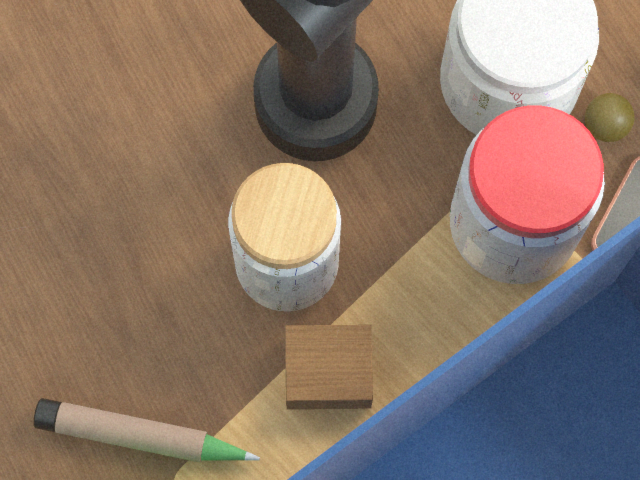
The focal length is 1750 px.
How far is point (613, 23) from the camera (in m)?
1.105
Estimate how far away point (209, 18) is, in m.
1.105
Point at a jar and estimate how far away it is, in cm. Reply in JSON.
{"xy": [526, 194], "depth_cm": 95.6}
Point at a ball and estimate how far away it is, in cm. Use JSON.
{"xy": [609, 117], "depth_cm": 105.8}
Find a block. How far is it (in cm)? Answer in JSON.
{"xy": [328, 367], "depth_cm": 101.4}
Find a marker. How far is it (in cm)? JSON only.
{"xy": [134, 433], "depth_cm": 101.6}
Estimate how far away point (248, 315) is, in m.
1.055
